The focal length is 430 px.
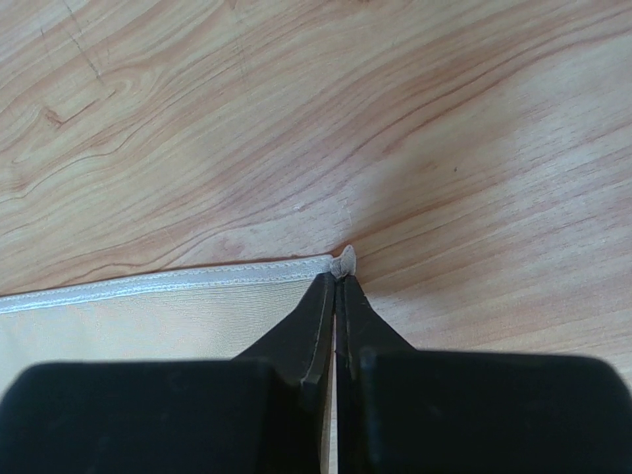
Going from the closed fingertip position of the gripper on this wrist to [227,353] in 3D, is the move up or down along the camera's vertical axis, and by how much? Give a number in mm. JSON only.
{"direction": "down", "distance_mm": 33}

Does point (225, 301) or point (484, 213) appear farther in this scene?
point (225, 301)

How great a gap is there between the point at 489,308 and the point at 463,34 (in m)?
0.085

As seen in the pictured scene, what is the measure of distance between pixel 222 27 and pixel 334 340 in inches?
3.94

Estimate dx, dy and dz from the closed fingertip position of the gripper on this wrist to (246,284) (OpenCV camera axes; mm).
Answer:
(-33, 2, 17)

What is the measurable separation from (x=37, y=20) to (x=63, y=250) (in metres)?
0.092

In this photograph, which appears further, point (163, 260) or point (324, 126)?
point (163, 260)

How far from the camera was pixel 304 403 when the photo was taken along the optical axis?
0.159 ft

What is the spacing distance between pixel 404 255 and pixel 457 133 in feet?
0.141

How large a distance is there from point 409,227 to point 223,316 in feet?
0.285

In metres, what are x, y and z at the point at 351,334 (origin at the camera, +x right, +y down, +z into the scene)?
(0.008, 0.021, 0.090)

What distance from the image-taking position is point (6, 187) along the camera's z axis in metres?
0.186

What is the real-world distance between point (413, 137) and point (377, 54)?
0.084 ft

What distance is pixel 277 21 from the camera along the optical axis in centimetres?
12.5

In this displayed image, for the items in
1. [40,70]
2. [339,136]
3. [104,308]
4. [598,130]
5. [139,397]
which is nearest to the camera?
[139,397]

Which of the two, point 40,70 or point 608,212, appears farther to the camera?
point 40,70

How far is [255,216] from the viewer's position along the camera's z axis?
15.3 cm

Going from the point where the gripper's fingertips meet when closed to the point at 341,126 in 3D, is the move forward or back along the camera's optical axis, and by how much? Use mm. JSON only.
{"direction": "back", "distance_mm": 18}

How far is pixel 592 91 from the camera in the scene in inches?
4.20

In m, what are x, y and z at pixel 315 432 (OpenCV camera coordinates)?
(0.000, 0.028, 0.060)

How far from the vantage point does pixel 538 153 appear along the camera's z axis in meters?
0.116

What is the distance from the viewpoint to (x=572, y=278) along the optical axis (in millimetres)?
127

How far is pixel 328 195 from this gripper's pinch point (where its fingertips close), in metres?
0.031

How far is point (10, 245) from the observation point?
7.88 inches

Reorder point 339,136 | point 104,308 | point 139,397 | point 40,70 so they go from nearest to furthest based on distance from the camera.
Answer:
point 139,397, point 339,136, point 40,70, point 104,308

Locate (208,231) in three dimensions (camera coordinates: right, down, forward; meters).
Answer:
(-0.040, -0.002, 0.162)

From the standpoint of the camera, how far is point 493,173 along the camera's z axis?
0.122m
